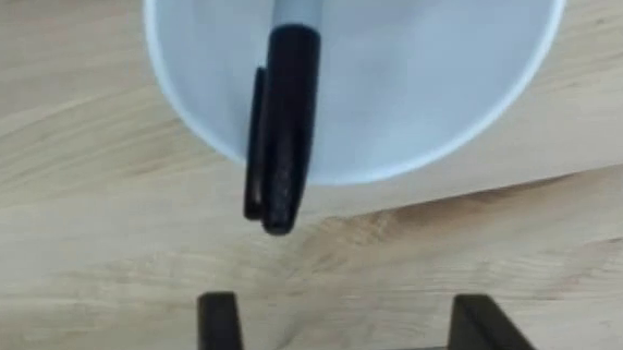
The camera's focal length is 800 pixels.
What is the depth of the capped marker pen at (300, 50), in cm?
14.8
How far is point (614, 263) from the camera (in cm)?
36.4
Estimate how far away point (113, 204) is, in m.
0.341
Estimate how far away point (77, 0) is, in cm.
27.9
